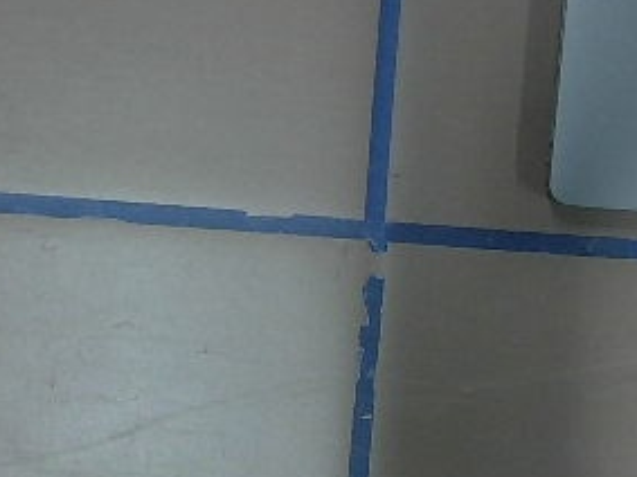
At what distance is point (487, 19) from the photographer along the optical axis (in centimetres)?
49.4

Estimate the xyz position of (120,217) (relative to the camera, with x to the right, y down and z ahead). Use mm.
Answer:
(-96, -10, 506)

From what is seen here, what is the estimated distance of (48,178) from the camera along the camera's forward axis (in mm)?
505

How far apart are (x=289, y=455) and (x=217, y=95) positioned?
0.587 feet

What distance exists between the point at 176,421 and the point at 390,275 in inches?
4.98

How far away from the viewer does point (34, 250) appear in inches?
20.01

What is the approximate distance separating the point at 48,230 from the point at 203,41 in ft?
0.388

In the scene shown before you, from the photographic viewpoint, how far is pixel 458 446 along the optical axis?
1.681ft

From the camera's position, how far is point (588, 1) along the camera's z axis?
486 millimetres

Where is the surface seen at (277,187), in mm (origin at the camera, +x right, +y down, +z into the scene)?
(-19, -25, 503)

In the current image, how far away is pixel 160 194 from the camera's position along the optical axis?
1.656ft

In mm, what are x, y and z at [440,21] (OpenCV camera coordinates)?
(58, -104, 495)

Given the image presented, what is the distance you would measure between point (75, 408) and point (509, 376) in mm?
212

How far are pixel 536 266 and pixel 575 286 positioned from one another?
0.021m

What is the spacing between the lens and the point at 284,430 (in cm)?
51.4

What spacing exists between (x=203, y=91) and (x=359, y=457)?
0.635 feet

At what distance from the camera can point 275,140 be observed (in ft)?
1.645

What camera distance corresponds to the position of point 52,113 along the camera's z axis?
50.2cm
